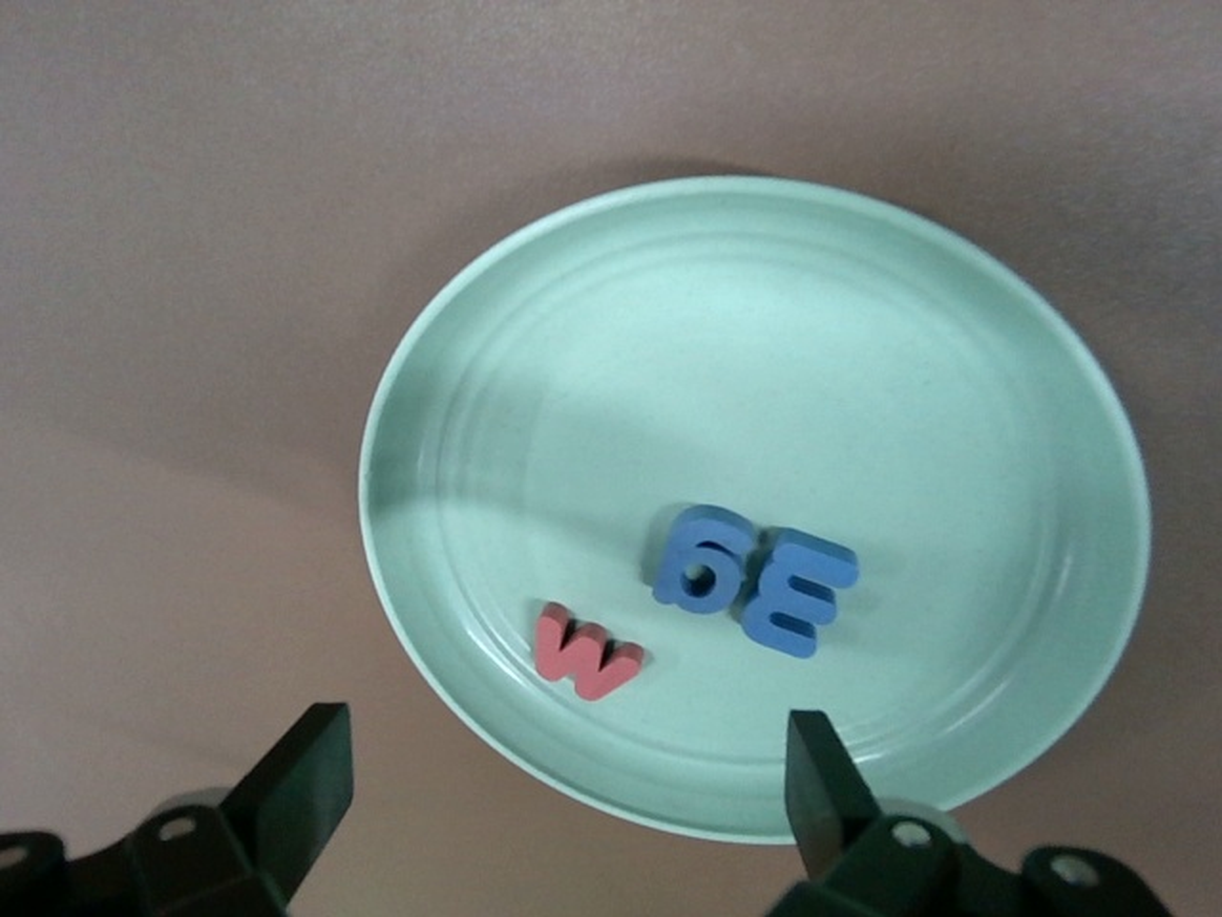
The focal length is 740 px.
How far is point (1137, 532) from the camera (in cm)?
16.4
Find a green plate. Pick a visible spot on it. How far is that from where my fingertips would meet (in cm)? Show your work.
Where the fingertips would meet: at (570, 746), depth ≈ 16.4 cm
Green plate: at (478, 440), depth ≈ 21.4 cm
Ahead = object depth − fingertip depth = 21.4 − 16.4 = 5.0 cm
Right of the fingertips ≈ -3.0 cm
Down from the fingertips ≈ -7.0 cm
Total distance = √(ahead² + right² + down²) = √(5.0² + (-3.0)² + (-7.0)²) = 9.1 cm
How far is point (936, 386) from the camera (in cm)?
18.2
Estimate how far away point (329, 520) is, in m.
0.247
